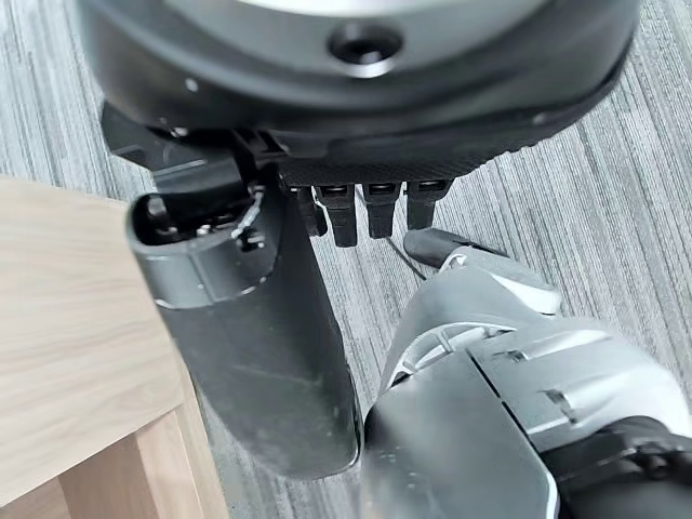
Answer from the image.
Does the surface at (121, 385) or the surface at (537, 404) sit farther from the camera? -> surface at (121, 385)
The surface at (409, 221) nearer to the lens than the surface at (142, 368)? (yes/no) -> yes
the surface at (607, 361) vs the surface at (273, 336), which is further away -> surface at (607, 361)
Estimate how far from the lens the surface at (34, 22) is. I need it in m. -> 0.716
